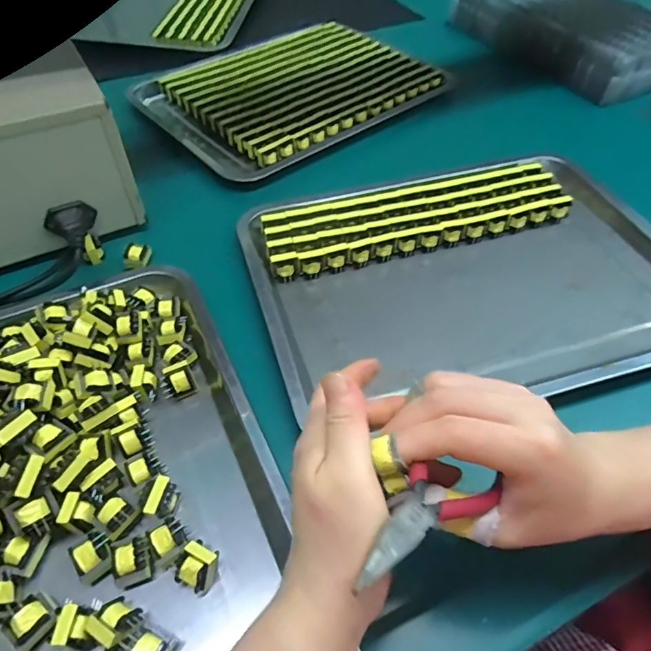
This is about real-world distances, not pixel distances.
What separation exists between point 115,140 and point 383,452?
363mm

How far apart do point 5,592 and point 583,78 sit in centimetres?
85.0

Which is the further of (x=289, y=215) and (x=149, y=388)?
(x=289, y=215)

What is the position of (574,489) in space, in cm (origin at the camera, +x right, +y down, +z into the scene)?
(11.0, 7.3, 21.3)

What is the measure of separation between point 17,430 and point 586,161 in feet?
2.358

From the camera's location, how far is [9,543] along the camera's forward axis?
0.291 m

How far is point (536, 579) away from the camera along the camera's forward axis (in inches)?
13.28

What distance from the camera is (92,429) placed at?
0.330 m

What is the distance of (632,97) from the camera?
26.06 inches

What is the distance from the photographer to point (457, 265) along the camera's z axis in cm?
48.1

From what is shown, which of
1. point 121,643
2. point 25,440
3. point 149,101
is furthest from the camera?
point 149,101

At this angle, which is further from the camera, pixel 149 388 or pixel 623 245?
pixel 623 245

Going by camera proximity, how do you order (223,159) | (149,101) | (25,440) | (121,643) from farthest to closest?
(149,101) > (223,159) > (25,440) > (121,643)

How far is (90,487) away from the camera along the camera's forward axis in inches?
12.22

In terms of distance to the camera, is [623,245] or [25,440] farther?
[623,245]

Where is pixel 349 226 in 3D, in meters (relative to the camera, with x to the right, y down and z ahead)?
(0.024, -0.098, 0.478)

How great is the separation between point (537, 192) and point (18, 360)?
0.502m

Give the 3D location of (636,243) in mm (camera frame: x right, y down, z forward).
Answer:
(308, -82, 479)

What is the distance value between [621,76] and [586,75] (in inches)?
1.79

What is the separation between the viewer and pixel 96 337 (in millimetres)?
372

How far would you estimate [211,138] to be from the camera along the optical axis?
61.3 centimetres

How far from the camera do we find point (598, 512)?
224 mm

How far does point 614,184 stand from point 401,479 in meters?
0.594
